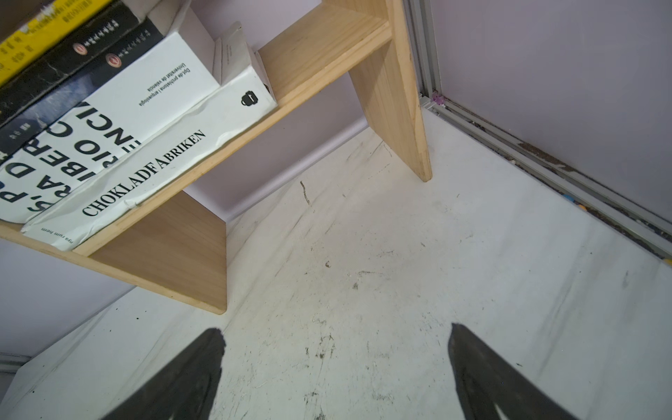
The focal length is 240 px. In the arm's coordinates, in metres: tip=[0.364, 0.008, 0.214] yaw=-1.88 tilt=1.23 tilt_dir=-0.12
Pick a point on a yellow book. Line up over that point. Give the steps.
Yellow book: at (64, 15)
Where the gripper would land: (424, 387)
Error right in the image ≈ -0.102 m
Error up in the image ≈ 0.141 m
Image right, in the arm's axes = (cos(yaw), sin(yaw)) = (cos(-1.88), sin(-1.88)) = (-0.304, -0.953)
Image up, in the arm's axes = (-sin(yaw), cos(yaw)) = (0.953, -0.304)
Move = error right * image right + error up * image up = -0.102 * (-0.304, -0.953) + 0.141 * (0.953, -0.304) = (0.165, 0.054) m
Goal = tip + move = (0.364, 0.008) + (0.165, 0.054) = (0.529, 0.062) m
Distance to move = sqrt(0.165^2 + 0.054^2) = 0.174 m
Lined up to begin with (within 0.02 m)? 0.174 >= 0.02, so no
